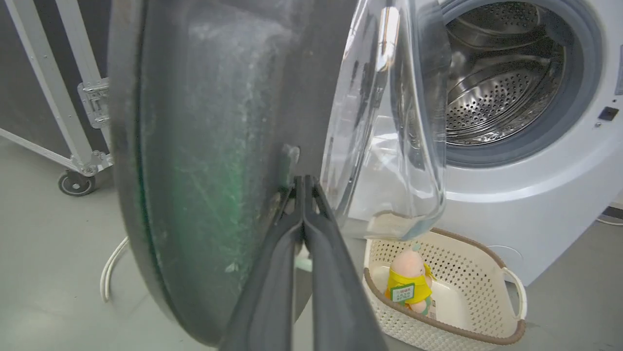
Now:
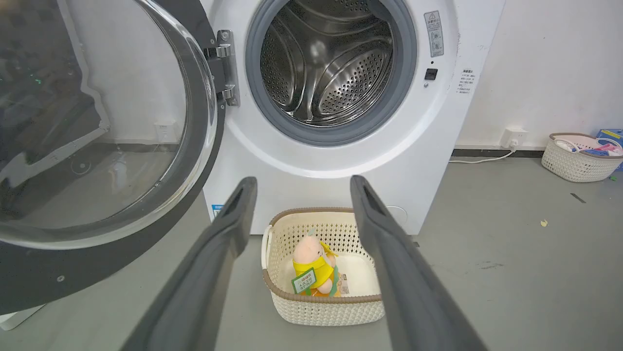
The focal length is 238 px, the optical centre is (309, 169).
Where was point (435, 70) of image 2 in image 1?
[615, 110]
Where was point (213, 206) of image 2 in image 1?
hidden
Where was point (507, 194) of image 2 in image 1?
out of view
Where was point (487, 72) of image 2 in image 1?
out of view
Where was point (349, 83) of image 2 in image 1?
[481, 101]
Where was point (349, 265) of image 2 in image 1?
[441, 293]
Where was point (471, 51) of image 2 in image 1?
out of view
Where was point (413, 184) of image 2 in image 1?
[544, 230]
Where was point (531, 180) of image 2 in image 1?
out of view
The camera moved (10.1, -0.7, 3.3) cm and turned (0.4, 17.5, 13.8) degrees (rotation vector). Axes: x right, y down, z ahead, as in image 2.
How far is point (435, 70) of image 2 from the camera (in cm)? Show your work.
In image 1: (615, 110)
Lens distortion: too large to triangulate
Depth by eye ≈ 47.6 cm
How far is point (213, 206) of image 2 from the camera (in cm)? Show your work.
In image 1: hidden, so can't triangulate
Depth by eye ≈ 63.0 cm
